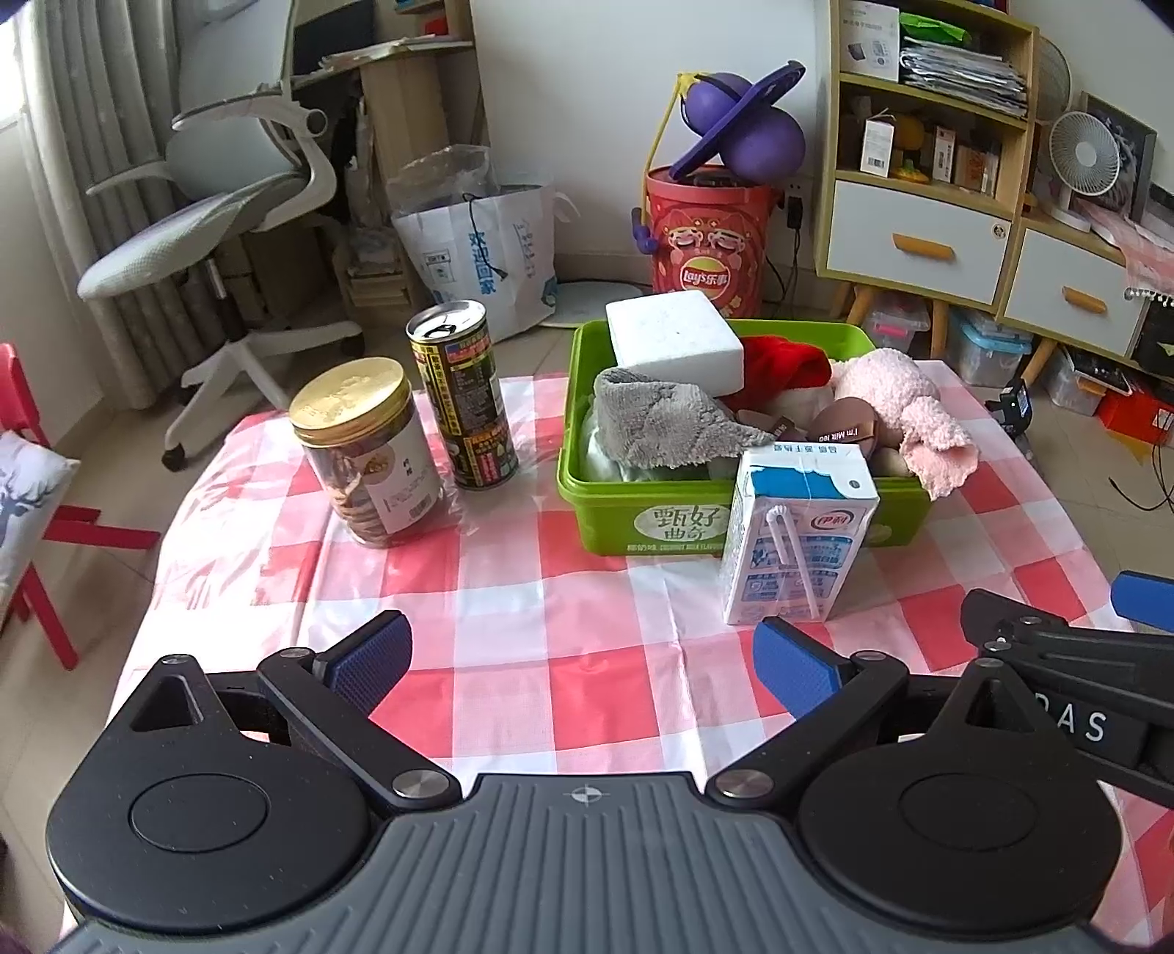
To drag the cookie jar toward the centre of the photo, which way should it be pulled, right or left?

Right.

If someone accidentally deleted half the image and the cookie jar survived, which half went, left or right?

Right.

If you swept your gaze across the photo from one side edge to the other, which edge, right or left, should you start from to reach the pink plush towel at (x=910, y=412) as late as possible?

Left.

